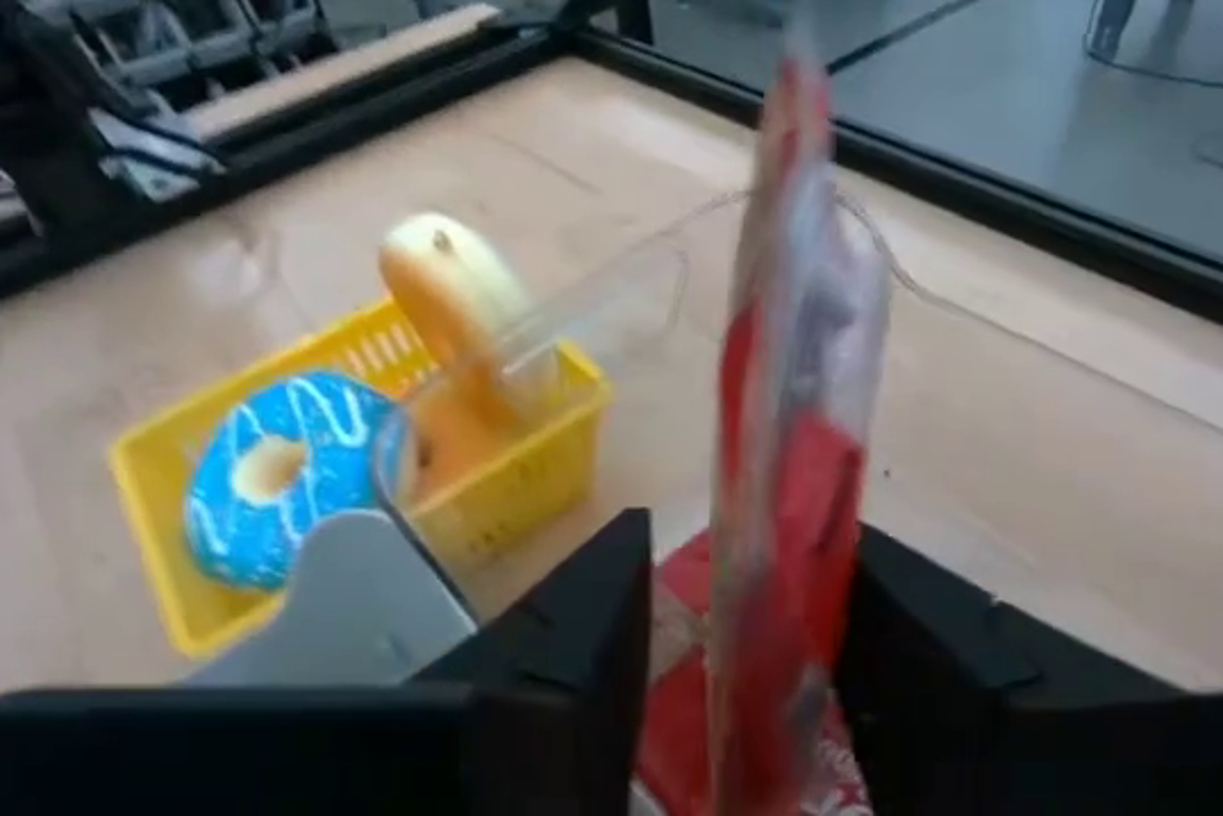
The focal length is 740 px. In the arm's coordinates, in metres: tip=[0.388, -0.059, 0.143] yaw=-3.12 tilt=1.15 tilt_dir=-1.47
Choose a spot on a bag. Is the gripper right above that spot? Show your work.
Bag: pixel (789, 385)
Where the gripper would land: below the picture
Error right in the picture ≈ 0.009 m
Error up in the picture ≈ -0.008 m (as if seen from straight overhead; perspective puts the point's pixel above the landing spot)
Picture right, in the arm's axes = (cos(yaw), sin(yaw)) = (cos(-3.12), sin(-3.12)) = (-1.000, -0.022)
Picture up, in the arm's axes = (-sin(yaw), cos(yaw)) = (0.022, -1.000)
Move = error right × picture right + error up × picture up = 0.009 × (-1.000, -0.022) + (-0.008) × (0.022, -1.000) = (-0.009, 0.008) m
New position = tip + move = (0.388, -0.059) + (-0.009, 0.008) = (0.379, -0.051) m
Length of the move = √((-0.009)² + 0.008²) = 0.012 m
Lined up (within 0.02 m)? 0.012 < 0.02, so yes
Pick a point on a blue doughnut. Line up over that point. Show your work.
Blue doughnut: pixel (271, 462)
Where the gripper would land: below the picture
Error right in the picture ≈ -0.158 m
Error up in the picture ≈ 0.098 m
Picture right, in the arm's axes = (cos(yaw), sin(yaw)) = (cos(-3.12), sin(-3.12)) = (-1.000, -0.022)
Picture up, in the arm's axes = (-sin(yaw), cos(yaw)) = (0.022, -1.000)
Move = error right × picture right + error up × picture up = -0.158 × (-1.000, -0.022) + 0.098 × (0.022, -1.000) = (0.160, -0.095) m
New position = tip + move = (0.388, -0.059) + (0.160, -0.095) = (0.548, -0.154) m
Length of the move = √(0.160² + (-0.095)²) = 0.186 m
Lined up to begin with (within 0.02 m)? 0.186 ≥ 0.02, so no
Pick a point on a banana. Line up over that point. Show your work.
Banana: pixel (455, 339)
Where the gripper would land: below the picture
Error right in the picture ≈ -0.087 m
Error up in the picture ≈ 0.122 m
Picture right, in the arm's axes = (cos(yaw), sin(yaw)) = (cos(-3.12), sin(-3.12)) = (-1.000, -0.022)
Picture up, in the arm's axes = (-sin(yaw), cos(yaw)) = (0.022, -1.000)
Move = error right × picture right + error up × picture up = -0.087 × (-1.000, -0.022) + 0.122 × (0.022, -1.000) = (0.090, -0.120) m
New position = tip + move = (0.388, -0.059) + (0.090, -0.120) = (0.478, -0.179) m
Length of the move = √(0.090² + (-0.120)²) = 0.150 m
Lined up to begin with (within 0.02 m)? 0.150 ≥ 0.02, so no
